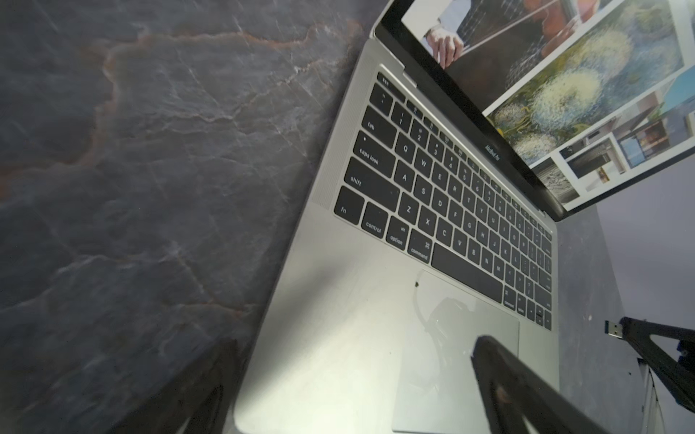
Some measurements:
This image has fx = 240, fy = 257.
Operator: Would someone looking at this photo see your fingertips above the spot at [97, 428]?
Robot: Yes.
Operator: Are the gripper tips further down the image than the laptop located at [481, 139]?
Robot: Yes.
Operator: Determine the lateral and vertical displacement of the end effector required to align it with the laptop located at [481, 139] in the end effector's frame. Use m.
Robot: In the gripper's frame, pointing the fingers straight at the laptop located at [481, 139] calls for a shift of 0.118 metres to the right and 0.045 metres up.
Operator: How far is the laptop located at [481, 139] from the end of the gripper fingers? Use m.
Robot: The fingertips are 0.206 metres from the laptop located at [481, 139].
